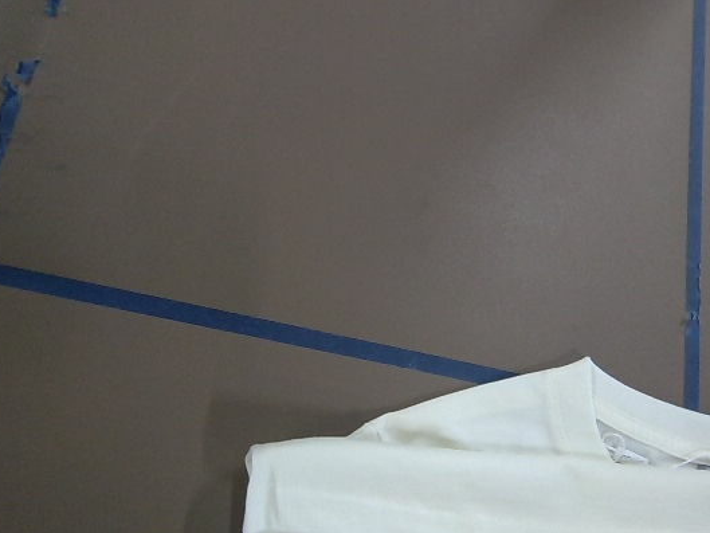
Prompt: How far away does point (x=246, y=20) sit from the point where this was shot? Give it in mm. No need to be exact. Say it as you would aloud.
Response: Three hundred sixty-five millimetres

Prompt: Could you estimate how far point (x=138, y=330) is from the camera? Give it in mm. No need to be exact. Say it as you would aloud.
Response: Three hundred nine millimetres

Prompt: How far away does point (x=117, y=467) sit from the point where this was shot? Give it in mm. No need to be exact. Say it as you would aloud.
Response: Two hundred ninety-one millimetres

